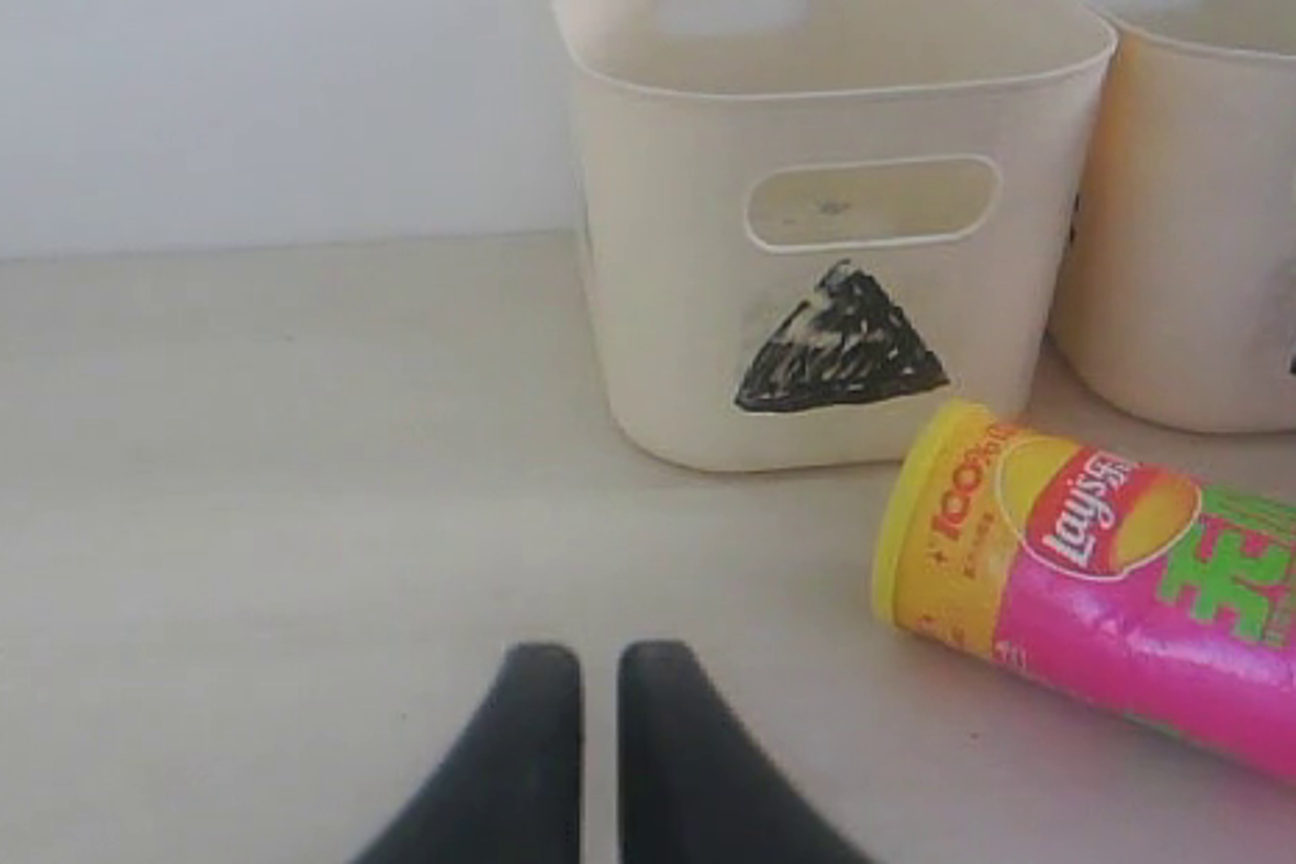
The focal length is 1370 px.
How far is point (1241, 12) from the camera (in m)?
0.63
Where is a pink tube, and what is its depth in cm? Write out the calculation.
Pixel: (1236, 639)
Opposite edges: (1175, 731), (1266, 500)
Size in the image = √((1266 − 1175)² + (731 − 500)²) = 248 px
True size ≈ 6.1 cm
Distance = focal length × true size ÷ size in the image = 1370 × 6.1 ÷ 248 = 33.7 cm
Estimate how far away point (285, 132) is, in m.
0.66
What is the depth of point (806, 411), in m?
0.47
